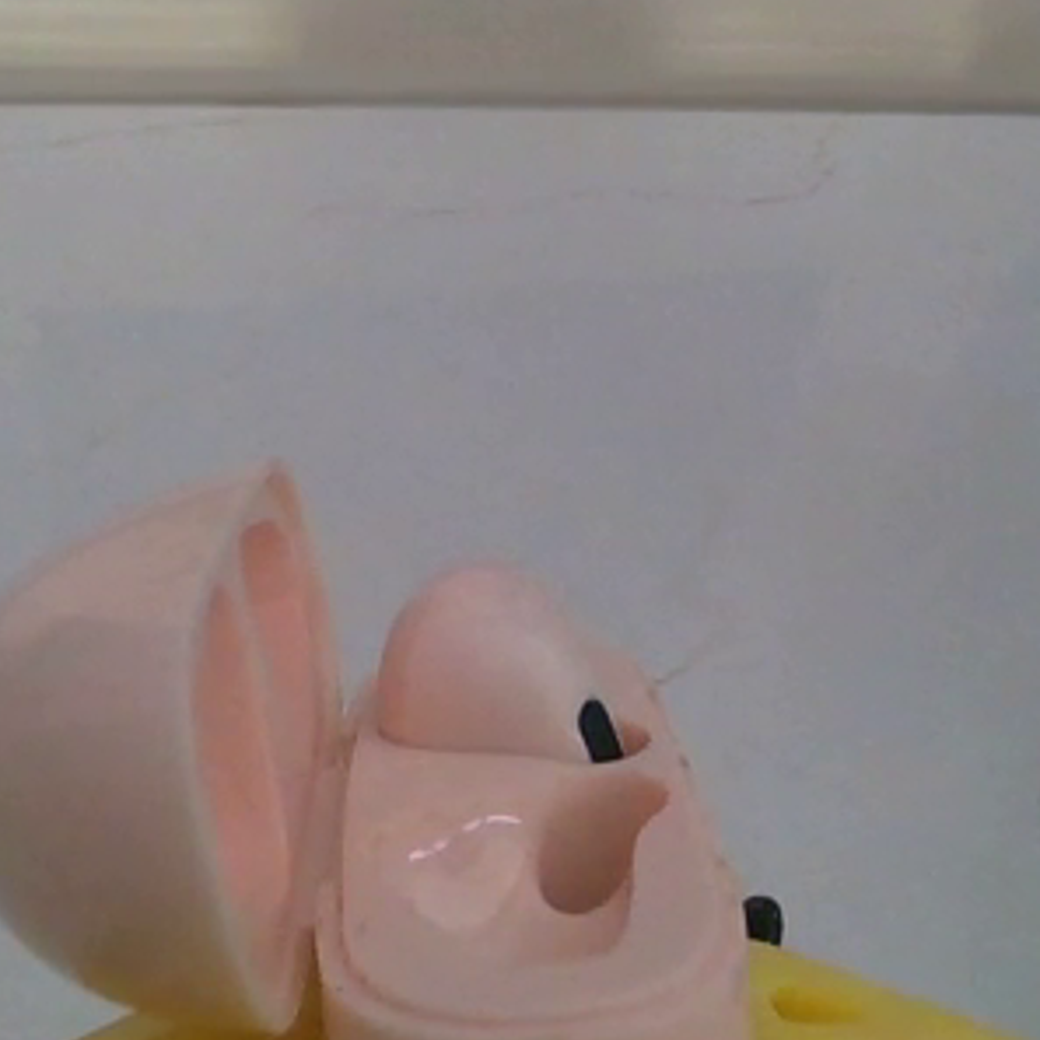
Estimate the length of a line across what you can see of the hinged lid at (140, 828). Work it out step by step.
True size ≈ 2.5 cm
Edges: (140, 516), (140, 1006)
Size in pixels = 1006 - 516 = 490 px
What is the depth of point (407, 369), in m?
0.44
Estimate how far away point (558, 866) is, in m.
0.07
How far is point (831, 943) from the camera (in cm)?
32.3
